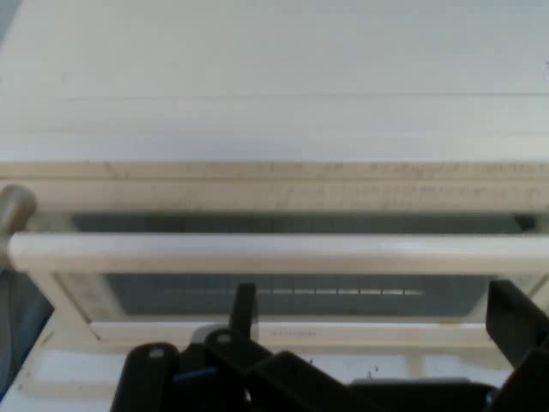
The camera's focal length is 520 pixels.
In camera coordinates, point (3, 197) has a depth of 13 in.
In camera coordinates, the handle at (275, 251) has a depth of 12 in.
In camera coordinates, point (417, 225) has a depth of 14 in.
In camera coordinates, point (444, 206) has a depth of 13 in.
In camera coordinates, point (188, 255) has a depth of 12 in.
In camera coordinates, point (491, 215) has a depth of 14 in.
